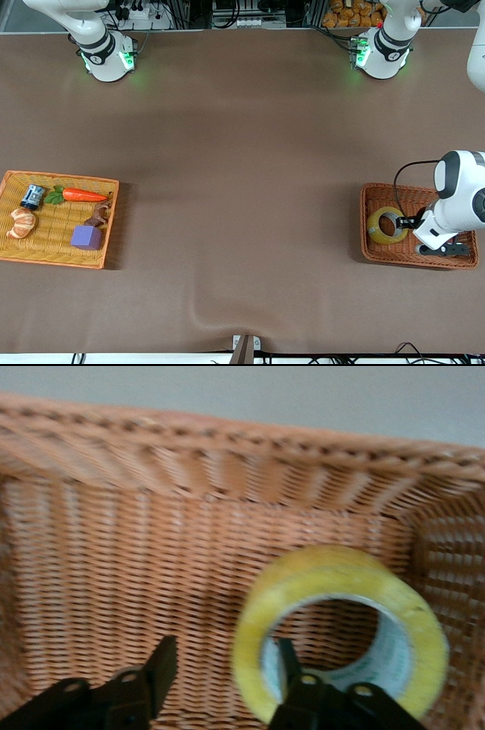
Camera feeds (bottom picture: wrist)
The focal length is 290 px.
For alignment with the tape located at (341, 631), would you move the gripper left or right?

right

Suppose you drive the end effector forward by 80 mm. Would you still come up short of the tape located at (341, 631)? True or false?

false

